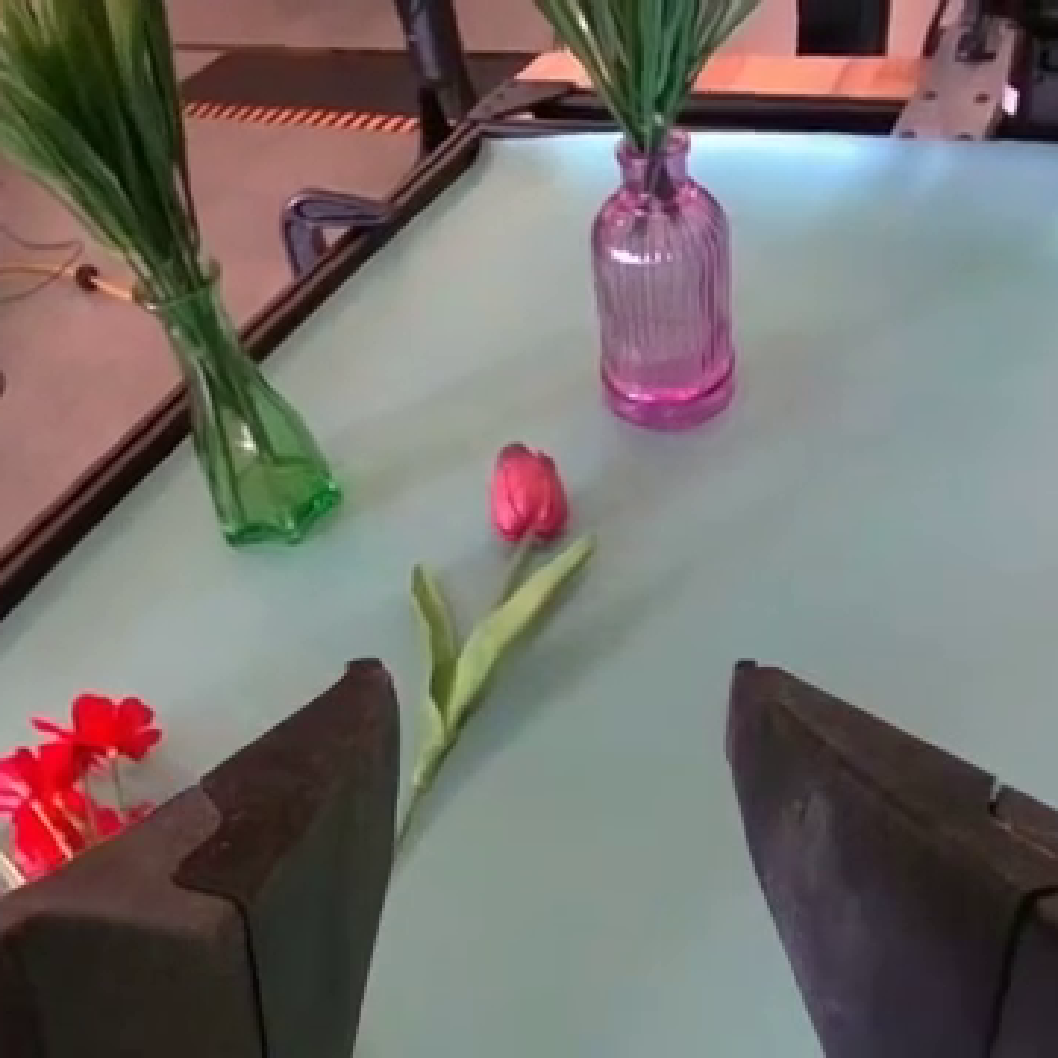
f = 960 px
**Question:** How wide is the dark magenta tulip near 527,492, for grasping purposes?
**Answer:** I'd put it at 3.3cm.

**Question:** between the dark magenta tulip near 527,492 and the small bright red spray near 16,794 which is further from camera
**Answer:** The dark magenta tulip, it's more distant.

